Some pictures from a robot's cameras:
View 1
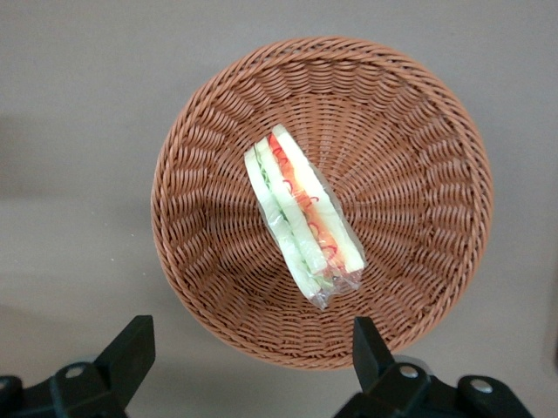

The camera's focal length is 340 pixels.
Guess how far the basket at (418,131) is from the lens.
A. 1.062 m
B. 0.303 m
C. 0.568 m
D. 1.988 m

B.

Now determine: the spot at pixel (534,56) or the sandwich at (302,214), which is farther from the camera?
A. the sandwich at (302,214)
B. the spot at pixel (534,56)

B.

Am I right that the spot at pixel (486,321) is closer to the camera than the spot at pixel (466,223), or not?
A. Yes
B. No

B.

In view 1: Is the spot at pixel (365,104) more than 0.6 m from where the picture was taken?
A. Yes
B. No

B.

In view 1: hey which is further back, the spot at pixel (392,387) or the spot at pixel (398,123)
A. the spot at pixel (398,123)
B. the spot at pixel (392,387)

A.

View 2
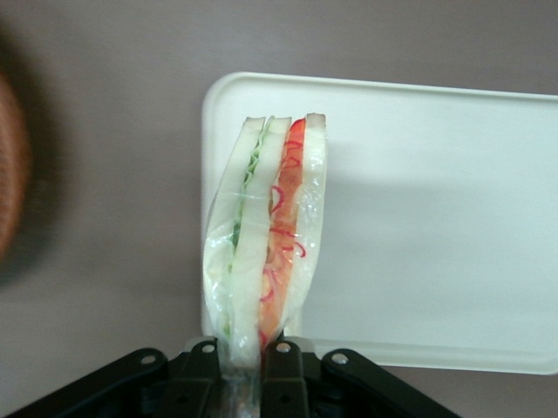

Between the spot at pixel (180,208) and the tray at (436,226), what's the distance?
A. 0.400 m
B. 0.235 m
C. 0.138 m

B.

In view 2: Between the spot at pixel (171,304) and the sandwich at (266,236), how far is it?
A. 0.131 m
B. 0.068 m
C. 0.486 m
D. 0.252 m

D.

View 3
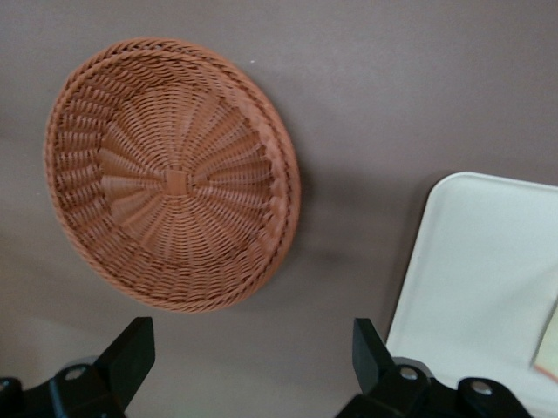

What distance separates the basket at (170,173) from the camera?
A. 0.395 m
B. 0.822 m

A.

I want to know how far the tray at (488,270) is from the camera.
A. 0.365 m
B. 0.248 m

A.

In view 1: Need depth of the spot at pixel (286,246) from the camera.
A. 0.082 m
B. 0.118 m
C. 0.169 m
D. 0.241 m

D.

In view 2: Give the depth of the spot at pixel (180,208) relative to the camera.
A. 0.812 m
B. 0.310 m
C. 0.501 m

B.

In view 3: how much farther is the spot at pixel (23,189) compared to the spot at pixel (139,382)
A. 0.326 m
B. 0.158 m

A.

